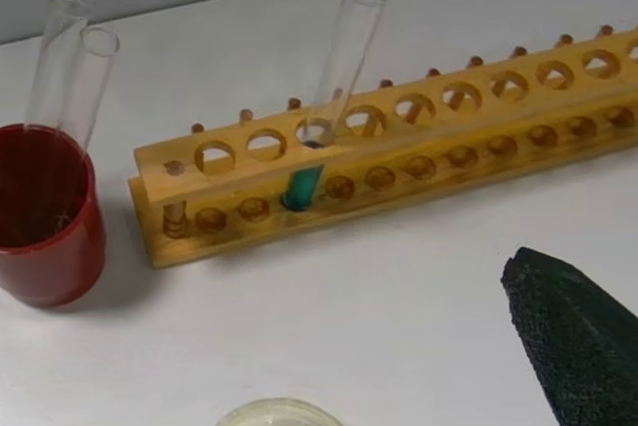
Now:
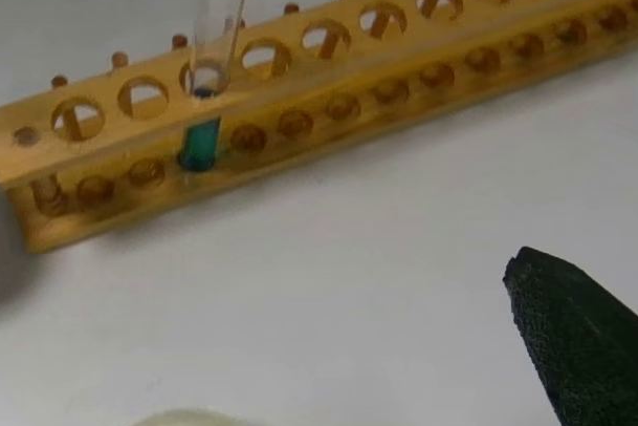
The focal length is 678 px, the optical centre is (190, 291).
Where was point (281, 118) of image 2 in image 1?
[368, 172]
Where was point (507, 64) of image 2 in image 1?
[564, 141]
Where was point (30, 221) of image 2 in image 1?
[156, 242]
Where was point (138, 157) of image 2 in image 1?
[248, 196]
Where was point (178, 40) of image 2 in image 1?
[293, 102]
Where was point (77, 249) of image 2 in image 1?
[192, 266]
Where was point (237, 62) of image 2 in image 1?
[342, 122]
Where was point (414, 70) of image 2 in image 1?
[483, 141]
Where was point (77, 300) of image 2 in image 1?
[190, 308]
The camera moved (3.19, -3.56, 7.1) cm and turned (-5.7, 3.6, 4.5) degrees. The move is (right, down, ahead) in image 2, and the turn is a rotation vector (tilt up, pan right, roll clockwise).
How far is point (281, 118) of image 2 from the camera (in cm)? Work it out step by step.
In image 1: (368, 172)
Lens distortion: small
With the camera's turn undone = (368, 172) rotated by (5.7, -3.6, -4.5) degrees = (314, 91)
Disparity in x = 314 − 281 = 33 px
Pixels from centre = 314 − 190 = 124 px
Depth = (focal length × move right − pixels from centre × move ahead) / disparity = (678 × 3.19 − 124 × 7.1) / 33 = (2162.82 − 880.4) / 33 = 1282.42 / 33 = 38.9 cm
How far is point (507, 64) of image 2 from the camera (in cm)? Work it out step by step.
In image 1: (564, 141)
Lens distortion: small
With the camera's turn undone = (564, 141) rotated by (5.7, -3.6, -4.5) degrees = (505, 47)
Disparity in y = 47 − 64 = -17 px
Pixels from centre = 47 − 291 = -244 px
Depth = (focal length × move down − pixels from centre × move ahead) / disparity = (678 × (-3.56) − (-244) × 7.1) / (-17) = (-2413.68 − (-1732.4)) / (-17) = -681.28 / (-17) = 40.1 cm
